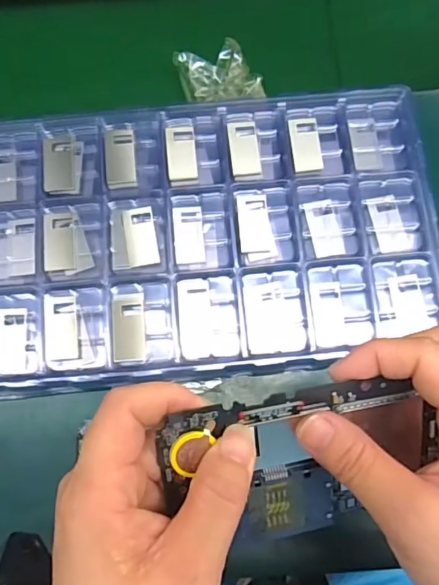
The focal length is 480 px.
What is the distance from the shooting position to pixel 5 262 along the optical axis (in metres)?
0.35

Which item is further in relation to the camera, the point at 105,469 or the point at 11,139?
the point at 11,139

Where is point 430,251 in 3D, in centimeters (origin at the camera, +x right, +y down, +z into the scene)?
(15.1, -3.0, 34.4)

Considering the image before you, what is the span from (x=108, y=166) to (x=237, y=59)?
0.13 metres

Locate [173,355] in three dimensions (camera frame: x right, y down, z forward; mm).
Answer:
(-32, 43, 333)

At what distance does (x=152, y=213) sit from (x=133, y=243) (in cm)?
2.6

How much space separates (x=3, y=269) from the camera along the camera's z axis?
35.5 centimetres

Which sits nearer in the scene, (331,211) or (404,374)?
(404,374)

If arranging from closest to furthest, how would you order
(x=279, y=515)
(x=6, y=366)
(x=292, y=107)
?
1. (x=279, y=515)
2. (x=6, y=366)
3. (x=292, y=107)

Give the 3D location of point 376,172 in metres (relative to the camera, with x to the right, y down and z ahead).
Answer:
(0.120, -0.092, 0.367)

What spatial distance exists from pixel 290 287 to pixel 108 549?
220 millimetres

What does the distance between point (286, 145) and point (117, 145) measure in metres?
0.13

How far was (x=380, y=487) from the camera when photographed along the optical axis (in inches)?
6.91

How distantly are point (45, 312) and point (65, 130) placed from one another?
144mm

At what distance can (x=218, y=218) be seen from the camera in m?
0.36

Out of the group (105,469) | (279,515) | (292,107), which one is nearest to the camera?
(105,469)

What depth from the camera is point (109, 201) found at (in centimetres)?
36.3

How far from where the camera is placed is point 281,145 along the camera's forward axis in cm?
36.6

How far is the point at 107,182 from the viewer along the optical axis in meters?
0.36

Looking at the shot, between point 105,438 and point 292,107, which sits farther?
point 292,107

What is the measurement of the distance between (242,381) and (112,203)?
16.4 centimetres

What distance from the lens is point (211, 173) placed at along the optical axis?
1.213 feet

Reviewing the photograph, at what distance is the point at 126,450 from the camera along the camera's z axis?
0.580 ft
